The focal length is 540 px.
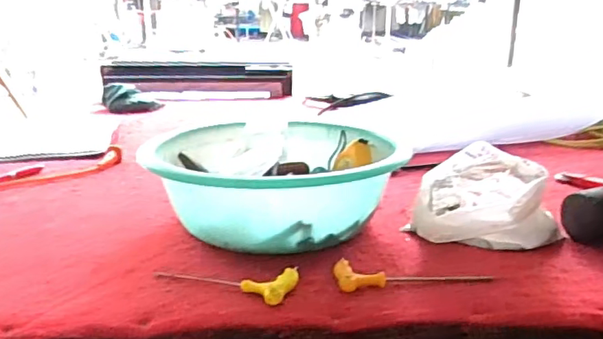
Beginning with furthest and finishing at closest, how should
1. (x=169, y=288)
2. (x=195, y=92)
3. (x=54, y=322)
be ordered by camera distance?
1. (x=195, y=92)
2. (x=169, y=288)
3. (x=54, y=322)

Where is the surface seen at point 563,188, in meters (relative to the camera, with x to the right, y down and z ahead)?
(0.402, 0.029, 0.832)

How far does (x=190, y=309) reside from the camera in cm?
48.3

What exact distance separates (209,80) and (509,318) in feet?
4.108

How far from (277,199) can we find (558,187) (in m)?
0.512

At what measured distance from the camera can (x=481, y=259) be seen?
577mm

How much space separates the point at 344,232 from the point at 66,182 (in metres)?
0.478

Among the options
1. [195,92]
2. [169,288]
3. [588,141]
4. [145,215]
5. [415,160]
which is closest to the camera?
[169,288]

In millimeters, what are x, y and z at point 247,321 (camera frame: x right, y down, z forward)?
(-47, 132, 472)

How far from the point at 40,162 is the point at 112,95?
1.623 feet

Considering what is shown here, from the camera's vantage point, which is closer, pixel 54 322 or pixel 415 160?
pixel 54 322

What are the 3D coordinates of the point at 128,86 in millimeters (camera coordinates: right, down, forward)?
(-456, -220, 1426)

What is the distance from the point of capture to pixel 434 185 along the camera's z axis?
1.990ft

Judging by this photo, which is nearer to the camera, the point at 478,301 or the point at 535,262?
the point at 478,301

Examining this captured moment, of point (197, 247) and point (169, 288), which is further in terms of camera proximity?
point (197, 247)

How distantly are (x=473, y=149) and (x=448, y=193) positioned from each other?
0.187 ft

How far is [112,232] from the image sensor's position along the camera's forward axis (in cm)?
65.6

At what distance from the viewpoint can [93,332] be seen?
464mm

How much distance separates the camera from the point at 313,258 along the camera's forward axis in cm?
57.1

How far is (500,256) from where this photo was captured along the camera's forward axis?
586mm

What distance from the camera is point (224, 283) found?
20.80 inches

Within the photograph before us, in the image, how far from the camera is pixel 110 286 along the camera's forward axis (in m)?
0.525

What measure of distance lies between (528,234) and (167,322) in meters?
0.387
